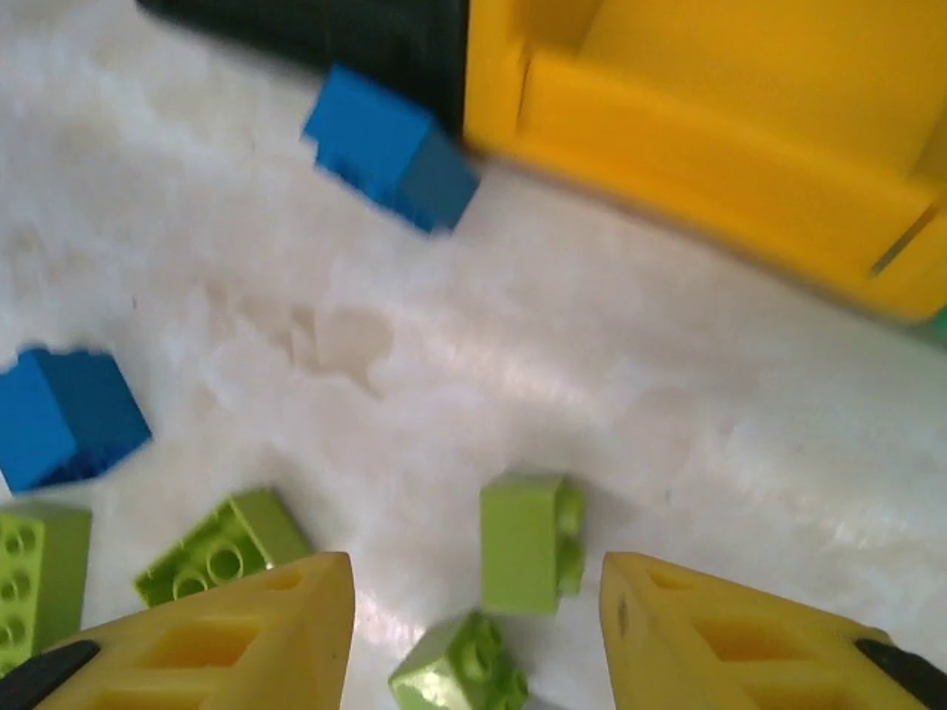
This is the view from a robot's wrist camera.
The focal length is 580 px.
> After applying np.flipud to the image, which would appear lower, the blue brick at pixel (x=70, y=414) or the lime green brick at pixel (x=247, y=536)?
the blue brick
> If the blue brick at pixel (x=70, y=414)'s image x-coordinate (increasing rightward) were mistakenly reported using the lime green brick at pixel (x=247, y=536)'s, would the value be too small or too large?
too large
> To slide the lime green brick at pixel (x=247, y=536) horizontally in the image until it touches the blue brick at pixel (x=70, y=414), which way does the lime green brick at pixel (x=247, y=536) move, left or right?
left
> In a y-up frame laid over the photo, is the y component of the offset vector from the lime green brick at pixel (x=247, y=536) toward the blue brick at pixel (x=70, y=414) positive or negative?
positive
